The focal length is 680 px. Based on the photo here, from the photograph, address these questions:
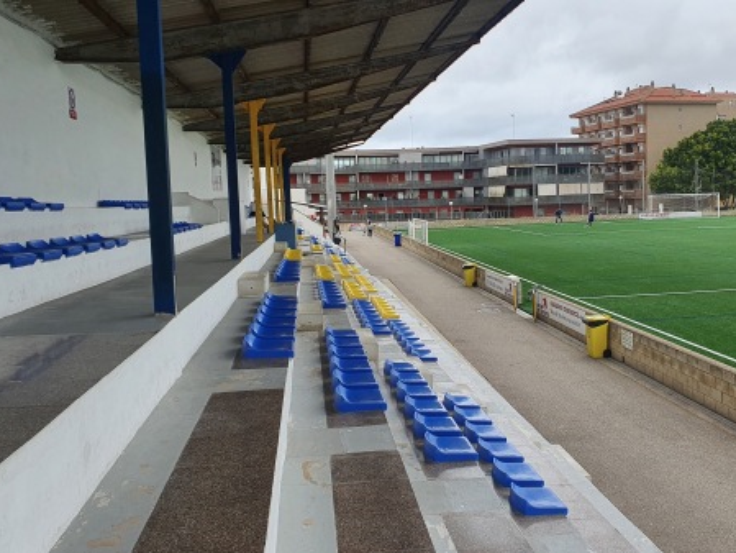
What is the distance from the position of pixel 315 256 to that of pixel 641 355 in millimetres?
16126

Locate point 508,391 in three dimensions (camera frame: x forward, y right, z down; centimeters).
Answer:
(1183, 249, 203)

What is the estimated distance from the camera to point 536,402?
1110 cm

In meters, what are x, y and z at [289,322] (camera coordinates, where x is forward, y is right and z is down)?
(9.57, -1.10, 0.65)

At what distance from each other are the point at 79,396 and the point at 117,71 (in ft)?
41.8

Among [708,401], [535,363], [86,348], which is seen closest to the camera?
[86,348]

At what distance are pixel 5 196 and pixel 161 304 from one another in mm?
4597

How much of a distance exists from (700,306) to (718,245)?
1780 cm

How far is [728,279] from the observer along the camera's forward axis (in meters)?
22.0

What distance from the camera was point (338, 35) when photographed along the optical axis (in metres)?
14.4

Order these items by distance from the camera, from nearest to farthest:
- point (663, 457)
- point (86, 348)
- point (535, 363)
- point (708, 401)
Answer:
point (86, 348)
point (663, 457)
point (708, 401)
point (535, 363)

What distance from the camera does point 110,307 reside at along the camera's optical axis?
7642mm

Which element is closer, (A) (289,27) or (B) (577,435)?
(B) (577,435)

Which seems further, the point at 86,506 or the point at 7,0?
the point at 7,0

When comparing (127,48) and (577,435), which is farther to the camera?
(127,48)

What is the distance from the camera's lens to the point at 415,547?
14.3 ft

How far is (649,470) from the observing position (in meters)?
8.12

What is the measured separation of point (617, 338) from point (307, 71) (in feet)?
32.4

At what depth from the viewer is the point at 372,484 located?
5.21m

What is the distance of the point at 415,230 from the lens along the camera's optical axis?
50428 mm

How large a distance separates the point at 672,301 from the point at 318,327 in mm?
12176

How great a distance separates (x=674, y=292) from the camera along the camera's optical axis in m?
19.9

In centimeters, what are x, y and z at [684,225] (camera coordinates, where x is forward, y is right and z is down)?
(4918, 2348, -377)
